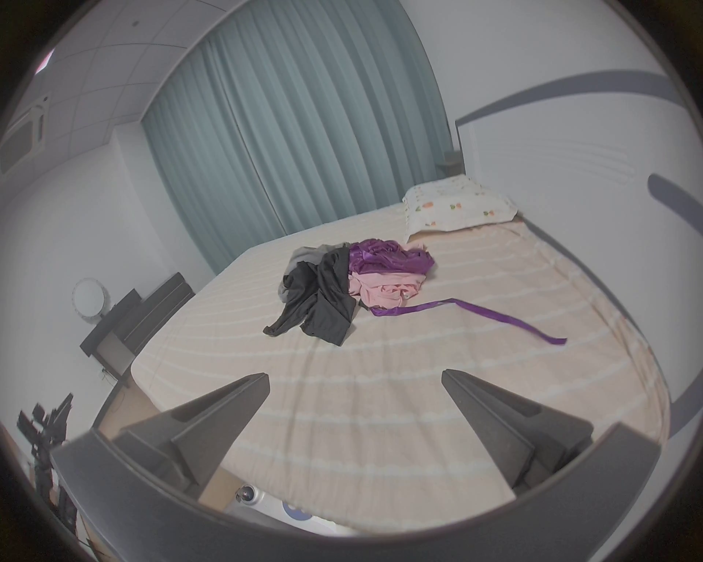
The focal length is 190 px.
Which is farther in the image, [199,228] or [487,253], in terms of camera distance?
[199,228]

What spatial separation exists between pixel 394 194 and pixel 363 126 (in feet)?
1.985

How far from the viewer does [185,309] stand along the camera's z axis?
1.010 m

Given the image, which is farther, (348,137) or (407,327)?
(348,137)

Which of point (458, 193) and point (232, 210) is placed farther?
point (232, 210)

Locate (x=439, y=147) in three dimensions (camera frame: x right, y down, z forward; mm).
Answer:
(706, -1064, 1232)

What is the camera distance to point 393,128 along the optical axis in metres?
1.195

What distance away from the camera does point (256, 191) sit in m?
1.695

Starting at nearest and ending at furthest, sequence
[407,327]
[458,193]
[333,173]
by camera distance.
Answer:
[407,327] → [458,193] → [333,173]

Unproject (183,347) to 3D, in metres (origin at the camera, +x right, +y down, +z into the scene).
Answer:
(-0.726, 0.287, 0.628)

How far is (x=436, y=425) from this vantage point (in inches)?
8.57

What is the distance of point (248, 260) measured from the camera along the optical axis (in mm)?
1372

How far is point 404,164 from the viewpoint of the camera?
136.0 centimetres

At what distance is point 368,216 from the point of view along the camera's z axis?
1189mm

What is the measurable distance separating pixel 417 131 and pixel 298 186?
3.676 feet

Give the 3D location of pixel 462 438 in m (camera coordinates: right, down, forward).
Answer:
(0.152, 0.214, 0.188)

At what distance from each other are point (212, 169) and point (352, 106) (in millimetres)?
1606

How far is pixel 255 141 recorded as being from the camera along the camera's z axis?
139.2cm

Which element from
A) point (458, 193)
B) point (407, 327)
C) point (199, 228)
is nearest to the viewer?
point (407, 327)

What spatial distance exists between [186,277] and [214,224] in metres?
0.891

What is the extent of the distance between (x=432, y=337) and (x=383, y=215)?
91.0 cm

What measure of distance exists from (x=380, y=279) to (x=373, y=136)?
4.482 ft

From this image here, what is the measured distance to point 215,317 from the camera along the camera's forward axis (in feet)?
2.462
